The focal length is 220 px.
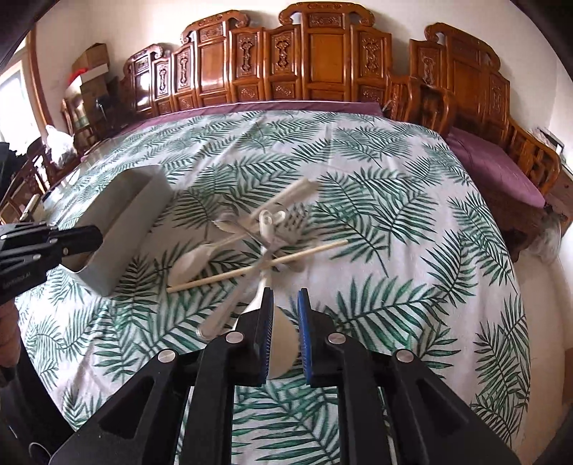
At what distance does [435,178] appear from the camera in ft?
1.016

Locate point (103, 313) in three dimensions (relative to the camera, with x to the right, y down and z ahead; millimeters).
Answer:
(-218, 86, 188)

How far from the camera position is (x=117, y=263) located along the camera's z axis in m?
0.214

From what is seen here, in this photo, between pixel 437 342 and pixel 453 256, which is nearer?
pixel 437 342

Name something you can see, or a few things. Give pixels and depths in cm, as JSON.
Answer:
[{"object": "large white spoon", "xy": [283, 343], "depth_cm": 16.7}, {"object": "white organizer tray", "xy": [133, 222], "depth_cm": 23.5}, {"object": "smaller white spoon", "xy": [193, 259], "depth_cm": 21.4}, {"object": "fork", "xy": [295, 220], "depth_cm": 26.0}, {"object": "carved wooden bench", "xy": [322, 61], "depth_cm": 87.2}, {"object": "wooden chopstick", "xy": [240, 272], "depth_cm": 21.7}]

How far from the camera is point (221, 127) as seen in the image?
50.4 centimetres

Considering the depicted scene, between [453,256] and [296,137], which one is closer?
[453,256]

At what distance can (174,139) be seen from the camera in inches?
19.98

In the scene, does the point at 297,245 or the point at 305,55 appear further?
the point at 305,55

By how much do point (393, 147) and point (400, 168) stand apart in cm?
8.5

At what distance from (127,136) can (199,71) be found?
2.512ft

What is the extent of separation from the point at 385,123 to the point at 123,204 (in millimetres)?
615

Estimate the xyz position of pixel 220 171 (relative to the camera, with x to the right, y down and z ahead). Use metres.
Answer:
(-0.109, -0.119, 0.348)

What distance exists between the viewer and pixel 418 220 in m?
0.248

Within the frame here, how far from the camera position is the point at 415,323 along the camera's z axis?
0.164 meters

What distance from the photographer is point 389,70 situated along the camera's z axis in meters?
0.792

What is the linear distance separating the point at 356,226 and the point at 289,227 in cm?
7.8

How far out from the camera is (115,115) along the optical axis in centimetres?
122.5
